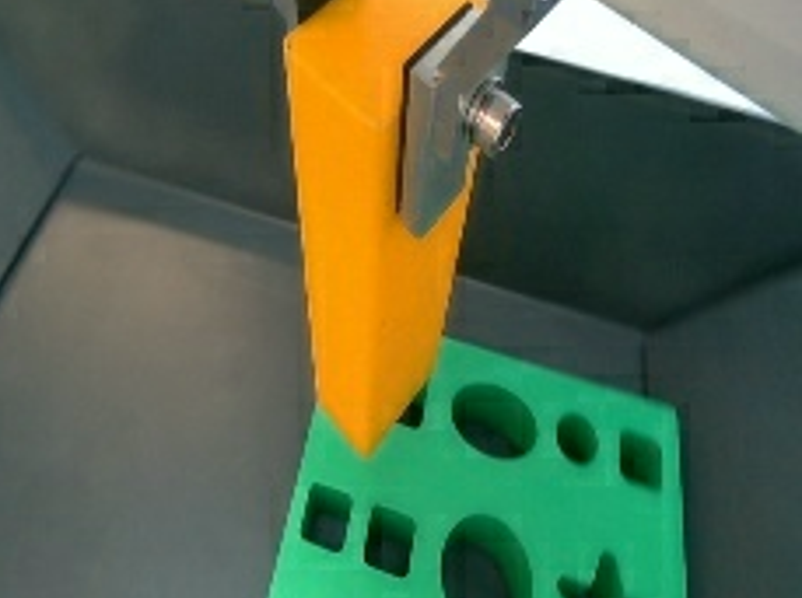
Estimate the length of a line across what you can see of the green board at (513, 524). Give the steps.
True size ≈ 23.6 cm
Opposite edges: (288, 524), (681, 524)
Apparent size = 681 - 288 = 393 px
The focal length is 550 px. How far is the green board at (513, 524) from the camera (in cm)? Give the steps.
Distance = focal length · true size / apparent size = 550 · 23.6 / 393 = 33.0 cm
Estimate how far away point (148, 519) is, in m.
0.378
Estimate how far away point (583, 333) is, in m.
0.439
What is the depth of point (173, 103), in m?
0.457
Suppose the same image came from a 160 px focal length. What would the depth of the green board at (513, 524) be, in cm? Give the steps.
Distance = focal length · true size / apparent size = 160 · 23.6 / 393 = 9.6 cm
